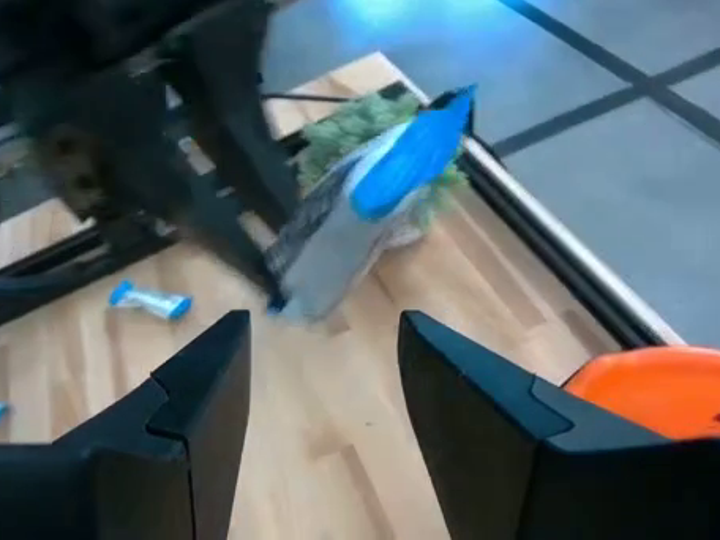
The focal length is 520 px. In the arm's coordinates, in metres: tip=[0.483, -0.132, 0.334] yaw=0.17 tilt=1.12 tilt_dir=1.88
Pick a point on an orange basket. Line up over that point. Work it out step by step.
Orange basket: pixel (687, 390)
Where the gripper would land: below the image
Error right in the image ≈ 0.161 m
Error up in the image ≈ 0.078 m
Image right, in the arm's axes = (cos(yaw), sin(yaw)) = (cos(0.17), sin(0.17)) = (0.986, 0.169)
Image up, in the arm's axes = (-sin(yaw), cos(yaw)) = (-0.169, 0.986)
Move = error right · image right + error up · image up = 0.161 · (0.986, 0.169) + 0.078 · (-0.169, 0.986) = (0.146, 0.104) m
Target = tip + move = (0.483, -0.132) + (0.146, 0.104) = (0.629, -0.028) m
Distance to move = √(0.146² + 0.104²) = 0.179 m
Lined up before the move (within 0.02 m)? 0.179 ≥ 0.02, so no
